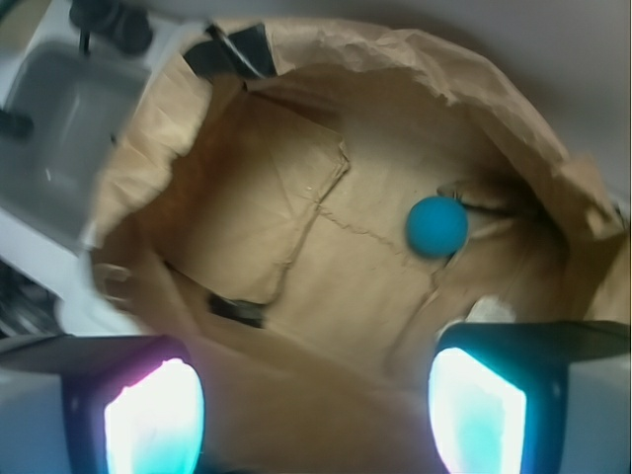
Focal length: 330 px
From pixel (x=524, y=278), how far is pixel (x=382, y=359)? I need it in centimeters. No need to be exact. 12 centimeters or so.
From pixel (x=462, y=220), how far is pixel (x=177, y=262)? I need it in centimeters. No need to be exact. 21 centimeters or so.
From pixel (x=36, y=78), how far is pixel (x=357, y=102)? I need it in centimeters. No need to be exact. 34 centimeters or so.
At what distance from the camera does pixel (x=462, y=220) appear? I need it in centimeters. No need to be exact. Roughly 20 centimeters from the viewpoint.
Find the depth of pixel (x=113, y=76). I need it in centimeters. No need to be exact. The camera is 30 centimeters from pixel (x=113, y=76).
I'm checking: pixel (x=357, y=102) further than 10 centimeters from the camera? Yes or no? Yes.
